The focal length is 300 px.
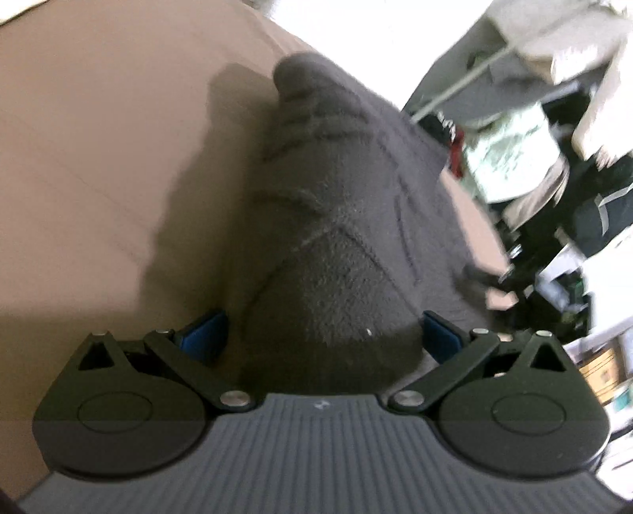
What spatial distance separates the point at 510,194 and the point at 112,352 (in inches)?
55.71

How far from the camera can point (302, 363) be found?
0.319 ft

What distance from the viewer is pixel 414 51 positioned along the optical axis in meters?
0.599

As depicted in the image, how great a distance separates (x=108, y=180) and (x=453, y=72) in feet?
3.561

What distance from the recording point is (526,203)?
1.187m

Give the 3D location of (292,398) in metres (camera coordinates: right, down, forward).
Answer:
(-0.006, 0.035, 0.066)

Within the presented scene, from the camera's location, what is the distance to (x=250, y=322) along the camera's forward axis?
0.111m

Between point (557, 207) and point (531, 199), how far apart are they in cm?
23.7

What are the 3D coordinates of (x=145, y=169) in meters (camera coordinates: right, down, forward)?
(-0.092, -0.046, 0.132)

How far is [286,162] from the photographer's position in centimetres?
14.7

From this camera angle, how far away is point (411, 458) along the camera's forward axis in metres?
0.046

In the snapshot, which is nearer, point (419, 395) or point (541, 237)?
point (419, 395)

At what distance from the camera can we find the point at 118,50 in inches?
5.68

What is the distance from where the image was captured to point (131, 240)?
113mm

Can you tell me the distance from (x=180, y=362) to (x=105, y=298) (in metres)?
0.052

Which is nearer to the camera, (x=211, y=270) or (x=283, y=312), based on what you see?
(x=283, y=312)

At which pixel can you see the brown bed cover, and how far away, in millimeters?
[99,138], 116 millimeters

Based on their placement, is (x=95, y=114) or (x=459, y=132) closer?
(x=95, y=114)

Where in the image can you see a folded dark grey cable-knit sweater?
(340,221)
